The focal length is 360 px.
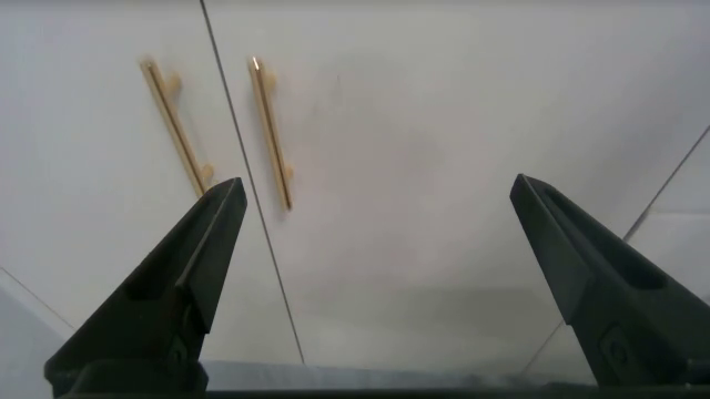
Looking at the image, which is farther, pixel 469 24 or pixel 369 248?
pixel 369 248

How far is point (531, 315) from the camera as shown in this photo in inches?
20.68

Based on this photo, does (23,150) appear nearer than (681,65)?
No

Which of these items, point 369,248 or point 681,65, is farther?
point 369,248

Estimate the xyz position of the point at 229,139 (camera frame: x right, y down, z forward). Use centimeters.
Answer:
(-11.4, -6.0, 33.3)

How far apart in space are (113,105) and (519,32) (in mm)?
332

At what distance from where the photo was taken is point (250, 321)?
0.590 m

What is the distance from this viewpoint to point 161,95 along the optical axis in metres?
0.275

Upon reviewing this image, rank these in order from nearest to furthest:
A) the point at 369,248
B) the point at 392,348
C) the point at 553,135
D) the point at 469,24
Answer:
the point at 469,24, the point at 553,135, the point at 369,248, the point at 392,348

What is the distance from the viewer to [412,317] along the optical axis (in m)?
0.551

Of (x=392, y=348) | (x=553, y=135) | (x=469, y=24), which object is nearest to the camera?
(x=469, y=24)

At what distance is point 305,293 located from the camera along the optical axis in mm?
517

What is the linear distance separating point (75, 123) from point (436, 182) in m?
0.340

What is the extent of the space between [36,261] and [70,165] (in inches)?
9.01

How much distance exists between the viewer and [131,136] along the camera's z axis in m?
0.335

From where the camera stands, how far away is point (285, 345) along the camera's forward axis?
653 millimetres

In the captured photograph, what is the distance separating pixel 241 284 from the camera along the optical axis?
1.674 feet

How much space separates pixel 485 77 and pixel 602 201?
194mm

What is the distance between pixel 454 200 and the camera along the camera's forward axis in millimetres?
371

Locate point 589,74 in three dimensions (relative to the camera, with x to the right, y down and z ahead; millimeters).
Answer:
(178, -97, 269)

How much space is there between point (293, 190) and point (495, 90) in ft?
0.688

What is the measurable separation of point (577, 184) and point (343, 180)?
0.226m

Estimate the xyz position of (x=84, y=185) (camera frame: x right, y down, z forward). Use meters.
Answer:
(-0.288, -0.019, 0.384)
